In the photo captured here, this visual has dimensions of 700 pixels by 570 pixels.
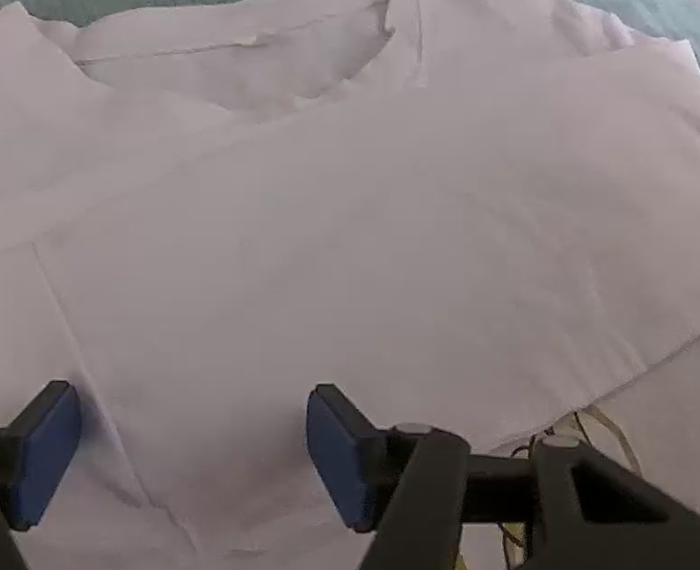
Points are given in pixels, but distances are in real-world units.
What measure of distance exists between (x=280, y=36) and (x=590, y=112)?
14.3 centimetres

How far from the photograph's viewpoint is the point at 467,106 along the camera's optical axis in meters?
0.254

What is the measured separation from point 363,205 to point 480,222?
0.141 ft

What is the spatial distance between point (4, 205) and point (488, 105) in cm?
18.3

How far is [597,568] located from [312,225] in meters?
0.150

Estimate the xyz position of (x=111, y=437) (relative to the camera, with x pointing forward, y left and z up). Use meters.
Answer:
(0.154, 0.056, -0.038)

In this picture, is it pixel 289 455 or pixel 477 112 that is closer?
pixel 289 455

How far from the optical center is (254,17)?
0.241 meters

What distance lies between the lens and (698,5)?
1.390 ft

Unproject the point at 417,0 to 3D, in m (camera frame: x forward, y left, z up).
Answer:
(0.277, -0.034, 0.122)

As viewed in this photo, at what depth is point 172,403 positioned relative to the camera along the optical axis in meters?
0.163

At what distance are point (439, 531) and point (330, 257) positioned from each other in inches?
5.11

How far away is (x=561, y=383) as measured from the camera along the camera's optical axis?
0.686 ft

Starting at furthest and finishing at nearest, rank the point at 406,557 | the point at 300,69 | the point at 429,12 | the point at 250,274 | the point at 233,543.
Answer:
the point at 429,12
the point at 300,69
the point at 250,274
the point at 233,543
the point at 406,557

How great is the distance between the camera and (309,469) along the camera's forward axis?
6.63 inches

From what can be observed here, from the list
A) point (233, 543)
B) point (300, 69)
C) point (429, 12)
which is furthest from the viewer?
point (429, 12)

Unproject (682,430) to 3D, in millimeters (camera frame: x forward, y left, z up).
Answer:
(222, -124, -53)

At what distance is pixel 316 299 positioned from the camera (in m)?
0.191

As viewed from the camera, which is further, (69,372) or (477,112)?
(477,112)

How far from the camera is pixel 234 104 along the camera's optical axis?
0.216 m

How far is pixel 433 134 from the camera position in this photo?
23.9cm

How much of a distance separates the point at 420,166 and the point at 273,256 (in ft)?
0.221
